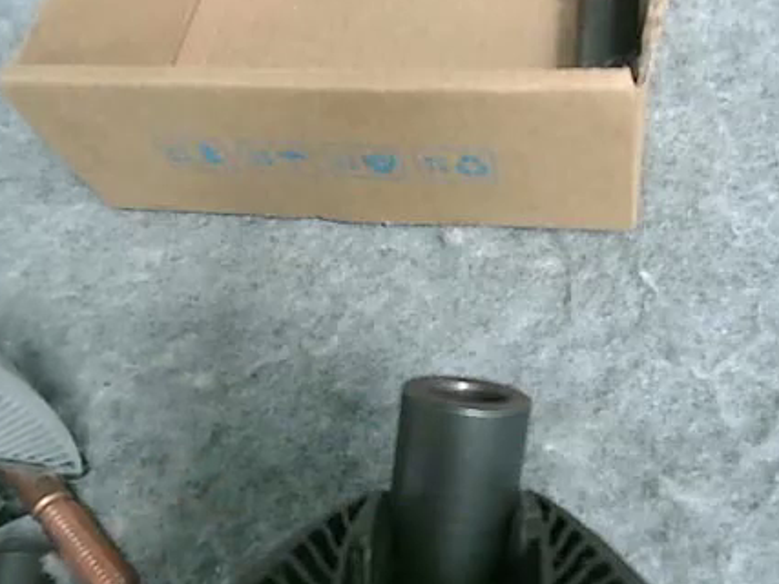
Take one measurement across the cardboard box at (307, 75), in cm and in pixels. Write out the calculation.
Actual size ~ 14.9 cm
Edges: (0, 75), (646, 75)
Size in pixels = 646 - 0 = 646 px
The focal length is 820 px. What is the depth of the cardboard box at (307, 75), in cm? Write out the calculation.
Depth = focal length * actual size / size in pixels = 820 * 14.9 / 646 = 18.9 cm
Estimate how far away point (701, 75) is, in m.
0.23
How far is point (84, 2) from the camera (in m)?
0.22
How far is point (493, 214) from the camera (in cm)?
20.9
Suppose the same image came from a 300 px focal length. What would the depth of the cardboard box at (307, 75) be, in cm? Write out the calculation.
Depth = focal length * actual size / size in pixels = 300 * 14.9 / 646 = 6.9 cm
